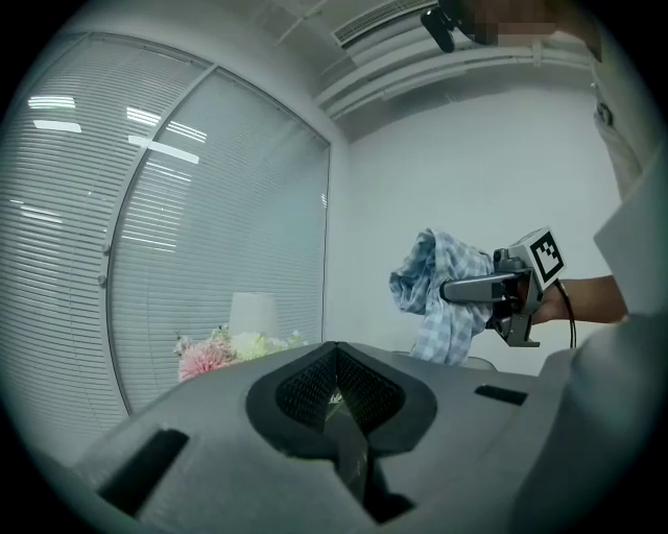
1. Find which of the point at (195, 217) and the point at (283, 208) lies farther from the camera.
The point at (283, 208).
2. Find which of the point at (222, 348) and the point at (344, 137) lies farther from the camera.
The point at (344, 137).
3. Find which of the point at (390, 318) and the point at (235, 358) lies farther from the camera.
The point at (390, 318).
